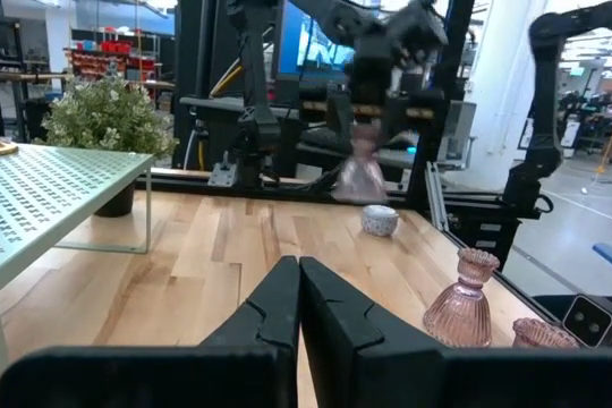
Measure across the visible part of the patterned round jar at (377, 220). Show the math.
Actual size ≈ 6.0 cm
Opposite edges: (362, 217), (397, 224)
Apparent size = sqrt((397 - 362)^2 + (224 - 217)^2) = 36 px
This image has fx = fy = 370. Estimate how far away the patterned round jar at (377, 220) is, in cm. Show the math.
Distance from the camera = focal length * actual size / apparent size = 370 * 6.0 / 36 = 61.7 cm
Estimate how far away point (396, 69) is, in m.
0.46
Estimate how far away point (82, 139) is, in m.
0.54
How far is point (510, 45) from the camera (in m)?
3.33
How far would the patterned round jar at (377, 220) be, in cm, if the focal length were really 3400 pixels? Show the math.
Distance from the camera = focal length * actual size / apparent size = 3400 * 6.0 / 36 = 566.7 cm
